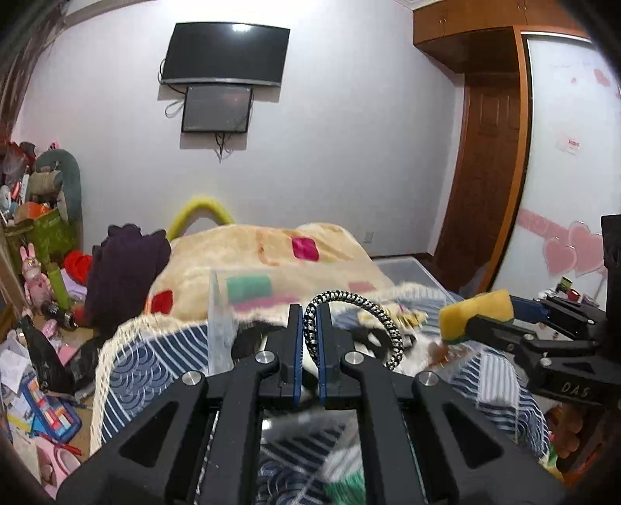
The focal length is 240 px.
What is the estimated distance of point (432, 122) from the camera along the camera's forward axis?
1.698 metres

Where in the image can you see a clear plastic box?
[221,311]

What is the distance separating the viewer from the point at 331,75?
128.0 cm

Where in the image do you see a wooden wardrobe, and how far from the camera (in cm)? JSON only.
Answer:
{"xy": [488, 155], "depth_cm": 151.6}

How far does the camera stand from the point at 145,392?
0.161m

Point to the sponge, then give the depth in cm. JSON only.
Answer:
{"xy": [477, 311], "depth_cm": 14.0}

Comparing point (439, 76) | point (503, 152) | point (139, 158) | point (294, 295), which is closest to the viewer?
point (294, 295)

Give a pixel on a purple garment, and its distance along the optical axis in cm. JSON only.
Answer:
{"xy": [124, 268], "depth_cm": 52.0}

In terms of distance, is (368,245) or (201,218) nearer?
(201,218)

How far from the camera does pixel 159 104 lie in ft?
3.268

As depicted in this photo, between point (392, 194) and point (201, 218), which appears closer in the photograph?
point (201, 218)

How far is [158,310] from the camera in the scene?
47.4cm

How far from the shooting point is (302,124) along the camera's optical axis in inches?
54.28

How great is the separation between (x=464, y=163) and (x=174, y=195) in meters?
2.378

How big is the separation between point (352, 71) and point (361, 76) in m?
0.074

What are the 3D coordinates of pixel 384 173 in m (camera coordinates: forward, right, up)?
(1.753, 0.580, 0.618)

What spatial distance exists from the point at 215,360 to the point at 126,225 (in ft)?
2.740

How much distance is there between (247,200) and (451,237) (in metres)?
1.861

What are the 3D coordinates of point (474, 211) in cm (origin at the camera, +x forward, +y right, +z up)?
(174.3, 145.1, 35.8)

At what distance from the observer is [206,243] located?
681 millimetres

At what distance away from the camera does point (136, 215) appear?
3.997 ft
